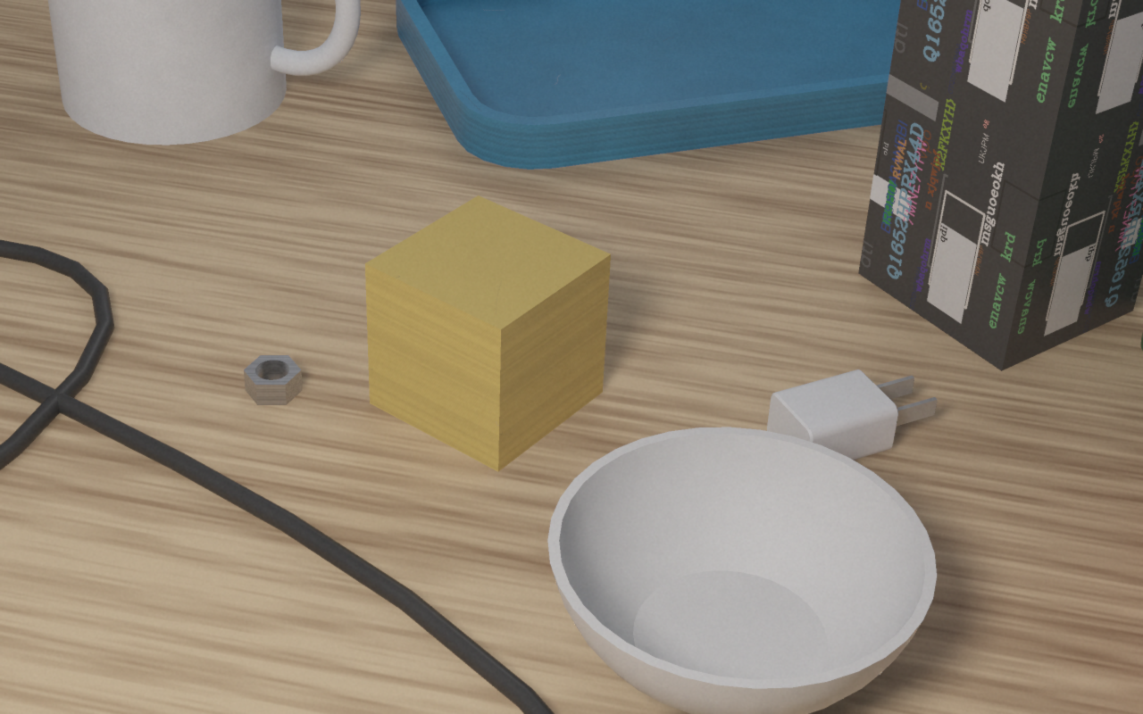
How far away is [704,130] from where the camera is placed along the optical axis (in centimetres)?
73.3

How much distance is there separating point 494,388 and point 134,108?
245 mm

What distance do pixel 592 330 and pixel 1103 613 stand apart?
176 mm

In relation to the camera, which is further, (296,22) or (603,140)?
(296,22)

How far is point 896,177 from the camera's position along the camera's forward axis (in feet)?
2.072

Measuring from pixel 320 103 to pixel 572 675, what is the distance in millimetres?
338

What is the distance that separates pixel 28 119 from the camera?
73.6cm

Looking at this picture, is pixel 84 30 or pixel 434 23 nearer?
pixel 84 30

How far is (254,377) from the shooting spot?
58.8cm

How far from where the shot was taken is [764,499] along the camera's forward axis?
53.0 centimetres

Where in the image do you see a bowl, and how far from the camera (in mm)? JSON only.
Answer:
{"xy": [740, 569], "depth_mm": 528}

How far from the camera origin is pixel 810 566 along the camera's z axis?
52.3 cm

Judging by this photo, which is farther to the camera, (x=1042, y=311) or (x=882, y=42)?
(x=882, y=42)

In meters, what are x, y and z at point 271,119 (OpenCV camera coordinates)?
(-0.122, -0.097, 0.743)

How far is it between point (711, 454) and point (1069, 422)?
0.464ft

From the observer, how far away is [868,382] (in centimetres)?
58.2

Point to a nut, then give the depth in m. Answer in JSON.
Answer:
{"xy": [272, 380], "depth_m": 0.587}

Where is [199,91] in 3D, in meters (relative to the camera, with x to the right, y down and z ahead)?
(-0.145, -0.104, 0.714)

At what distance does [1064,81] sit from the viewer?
1.822 feet
